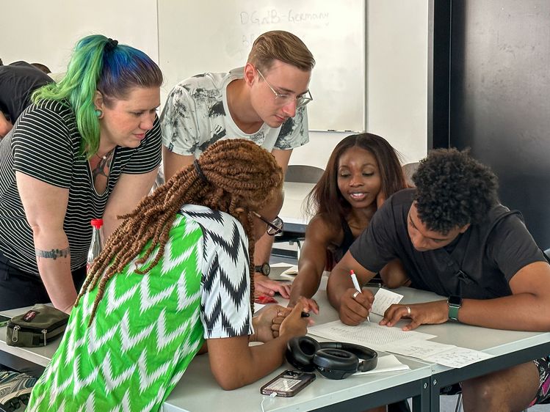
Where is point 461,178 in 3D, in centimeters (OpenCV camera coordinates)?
(56, -8, 224)

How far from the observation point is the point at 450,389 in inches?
97.7

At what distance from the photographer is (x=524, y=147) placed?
399 cm

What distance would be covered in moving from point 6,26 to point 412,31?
4.96 meters

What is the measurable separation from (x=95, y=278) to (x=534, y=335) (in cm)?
121

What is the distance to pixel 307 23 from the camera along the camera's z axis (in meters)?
4.83

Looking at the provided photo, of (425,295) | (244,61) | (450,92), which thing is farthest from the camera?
(244,61)

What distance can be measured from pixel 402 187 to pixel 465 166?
641mm

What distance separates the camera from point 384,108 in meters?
4.48

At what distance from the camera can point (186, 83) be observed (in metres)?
2.64

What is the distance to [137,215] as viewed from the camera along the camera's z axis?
1.72 metres

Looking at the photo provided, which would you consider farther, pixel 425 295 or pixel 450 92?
pixel 450 92

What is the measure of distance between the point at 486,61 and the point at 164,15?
284 centimetres

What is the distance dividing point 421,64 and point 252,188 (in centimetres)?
281

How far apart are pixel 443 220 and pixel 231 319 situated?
85cm

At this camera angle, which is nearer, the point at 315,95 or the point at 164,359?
the point at 164,359

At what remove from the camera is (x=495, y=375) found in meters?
2.19

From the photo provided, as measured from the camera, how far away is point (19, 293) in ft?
7.81

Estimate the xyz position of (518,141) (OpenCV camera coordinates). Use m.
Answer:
(1.32, -0.35, 4.02)

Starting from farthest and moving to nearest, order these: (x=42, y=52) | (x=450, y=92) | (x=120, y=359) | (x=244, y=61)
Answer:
(x=42, y=52) > (x=244, y=61) > (x=450, y=92) > (x=120, y=359)

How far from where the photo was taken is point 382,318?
7.55ft

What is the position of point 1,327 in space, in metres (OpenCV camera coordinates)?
(-0.82, 0.36, 2.22)
